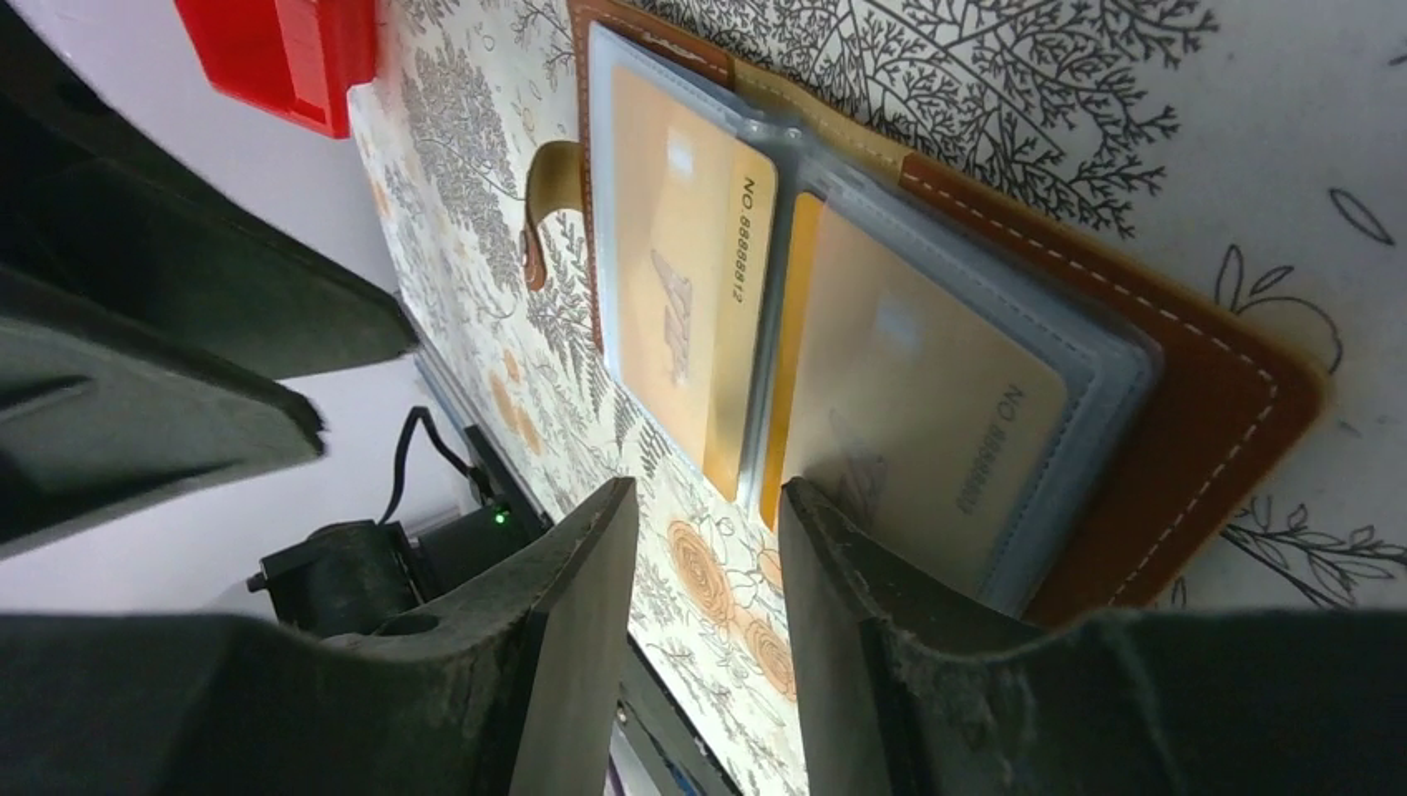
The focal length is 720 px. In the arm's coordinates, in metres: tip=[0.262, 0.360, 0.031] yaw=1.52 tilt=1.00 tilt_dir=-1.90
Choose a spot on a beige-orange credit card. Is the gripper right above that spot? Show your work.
Beige-orange credit card: at (916, 398)
Spot straight below the gripper: (761, 468)
Offset right in the image ≈ 0.037 m
Offset up in the image ≈ 0.040 m
Image right, in the arm's axes = (cos(yaw), sin(yaw)) = (cos(1.52), sin(1.52)) = (0.051, 0.999)
Image up, in the arm's axes = (-sin(yaw), cos(yaw)) = (-0.999, 0.051)
Move = offset right × image right + offset up × image up = 0.037 × (0.051, 0.999) + 0.040 × (-0.999, 0.051) = (-0.038, 0.039) m
New position = tip + move = (0.262, 0.360) + (-0.038, 0.039) = (0.224, 0.399) m
Length of the move = √((-0.038)² + 0.039²) = 0.054 m
Lined up (within 0.02 m)? 0.054 ≥ 0.02, so no
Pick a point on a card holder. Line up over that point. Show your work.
Card holder: at (1233, 402)
Spot straight below the gripper: (761, 468)
Offset right in the image ≈ 0.071 m
Offset up in the image ≈ 0.058 m
Image right, in the arm's axes = (cos(yaw), sin(yaw)) = (cos(1.52), sin(1.52)) = (0.051, 0.999)
Image up, in the arm's axes = (-sin(yaw), cos(yaw)) = (-0.999, 0.051)
Move = offset right × image right + offset up × image up = 0.071 × (0.051, 0.999) + 0.058 × (-0.999, 0.051) = (-0.054, 0.074) m
New position = tip + move = (0.262, 0.360) + (-0.054, 0.074) = (0.208, 0.434) m
Length of the move = √((-0.054)² + 0.074²) = 0.092 m
Lined up before moving (within 0.02 m)? 0.092 ≥ 0.02, so no
